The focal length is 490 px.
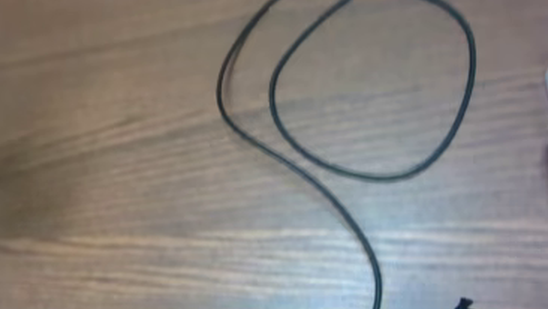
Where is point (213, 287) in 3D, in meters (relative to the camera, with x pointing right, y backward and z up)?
(-0.052, -0.406, -0.112)

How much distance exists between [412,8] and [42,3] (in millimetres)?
418

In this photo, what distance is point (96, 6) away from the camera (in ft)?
1.770

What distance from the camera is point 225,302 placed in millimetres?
399

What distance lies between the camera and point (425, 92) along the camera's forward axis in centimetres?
42.8

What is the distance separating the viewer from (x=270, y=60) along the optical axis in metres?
0.469

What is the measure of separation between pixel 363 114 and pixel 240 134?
10.8 centimetres

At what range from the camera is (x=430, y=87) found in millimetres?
429

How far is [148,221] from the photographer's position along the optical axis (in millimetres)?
437

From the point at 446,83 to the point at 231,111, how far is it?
18.6cm

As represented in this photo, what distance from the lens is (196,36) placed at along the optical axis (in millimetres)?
495

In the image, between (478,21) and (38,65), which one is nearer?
(478,21)

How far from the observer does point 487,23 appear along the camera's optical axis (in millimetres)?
439

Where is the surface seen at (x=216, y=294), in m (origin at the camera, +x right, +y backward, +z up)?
(-0.049, -0.403, -0.118)

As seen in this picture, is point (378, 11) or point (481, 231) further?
point (378, 11)

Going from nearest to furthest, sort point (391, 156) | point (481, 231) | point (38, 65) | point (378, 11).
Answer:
point (481, 231) < point (391, 156) < point (378, 11) < point (38, 65)

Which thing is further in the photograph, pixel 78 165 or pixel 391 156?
pixel 78 165

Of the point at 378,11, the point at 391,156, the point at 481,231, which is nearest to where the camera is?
the point at 481,231

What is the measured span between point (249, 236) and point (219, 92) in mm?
136

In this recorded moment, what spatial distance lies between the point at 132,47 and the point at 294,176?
230 mm

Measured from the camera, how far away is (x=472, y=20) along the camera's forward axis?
44.2 cm

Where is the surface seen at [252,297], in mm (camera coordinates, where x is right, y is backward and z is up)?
(-19, -397, -117)

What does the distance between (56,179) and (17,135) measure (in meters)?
0.080
